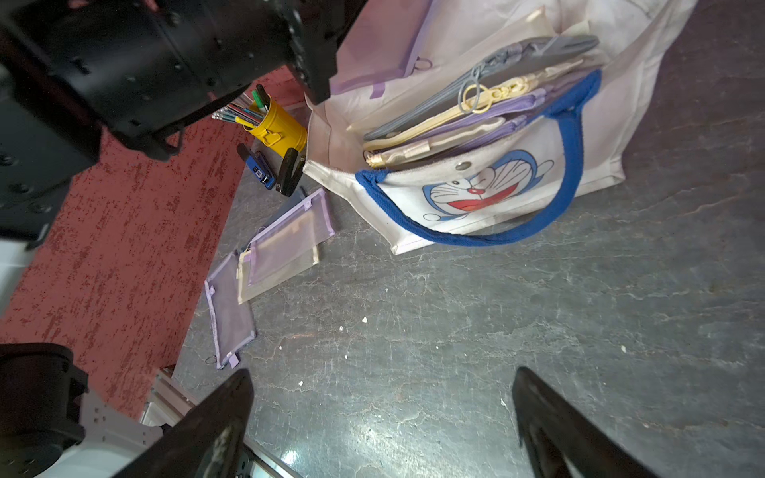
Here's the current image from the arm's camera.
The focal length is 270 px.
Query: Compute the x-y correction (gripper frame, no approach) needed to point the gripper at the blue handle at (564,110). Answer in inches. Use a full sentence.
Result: The in-plane displacement from the gripper axis to the blue handle at (564,110) amounts to 5.0 in to the right and 3.0 in up.
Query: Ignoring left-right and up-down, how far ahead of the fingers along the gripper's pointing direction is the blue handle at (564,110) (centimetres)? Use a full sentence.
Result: Ignoring sideways offset, the blue handle at (564,110) is ahead of the fingertips along the tool axis by 13.7 cm.
